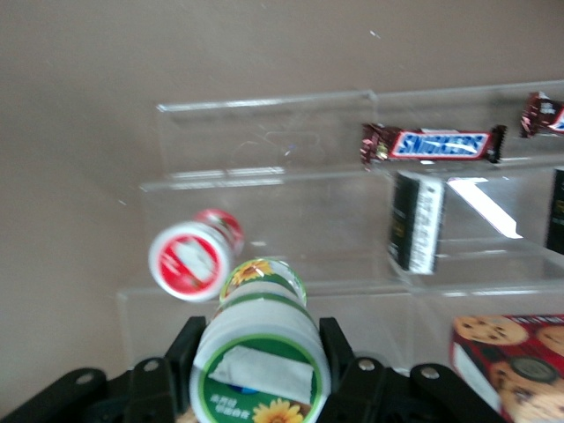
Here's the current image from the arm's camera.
What's the camera depth reading for the red-lidded bottle at (190, 257), in cm? The red-lidded bottle at (190, 257) sits about 23.8 cm away.
What's the z-distance of the green gum at (261, 354) from the camera, in cm? 12.5 cm from the camera.
What depth would a depth sensor at the camera report for pixel (130, 153), in cm? Its depth is about 39.7 cm.
Give an estimate of the distance between pixel (149, 192) and the green gum at (261, 354). I need it in cm. It comes to 32.8 cm.
